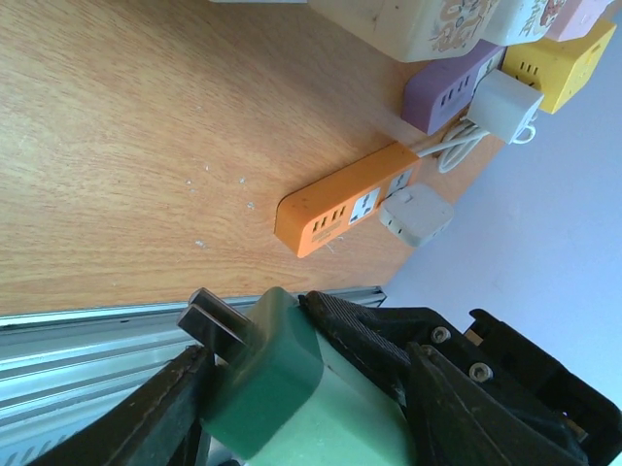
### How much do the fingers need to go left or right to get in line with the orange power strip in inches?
From here, 1.3 inches to the right.

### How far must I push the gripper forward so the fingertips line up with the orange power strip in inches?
Close to 8.9 inches.

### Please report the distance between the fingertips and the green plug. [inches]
0.8 inches from the fingertips.

